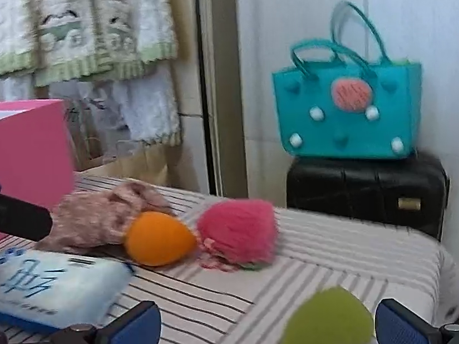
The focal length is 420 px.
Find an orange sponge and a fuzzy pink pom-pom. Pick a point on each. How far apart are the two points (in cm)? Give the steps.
Orange sponge: at (159, 239), depth ≈ 28.7 cm
Fuzzy pink pom-pom: at (237, 232), depth ≈ 28.7 cm
Gap across the image ≈ 5.6 cm
Depth gap = 28.7 − 28.7 = 0.0 cm
Total distance = √(gap across the image² + depth gap²) = √(5.6² + 0.0²) = 5.6 cm
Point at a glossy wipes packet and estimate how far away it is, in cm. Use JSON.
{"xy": [41, 285], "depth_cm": 25.6}
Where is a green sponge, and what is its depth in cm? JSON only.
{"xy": [323, 333], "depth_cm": 19.4}
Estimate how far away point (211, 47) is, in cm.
125.5
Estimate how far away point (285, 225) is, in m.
0.357
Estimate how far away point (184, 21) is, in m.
1.230
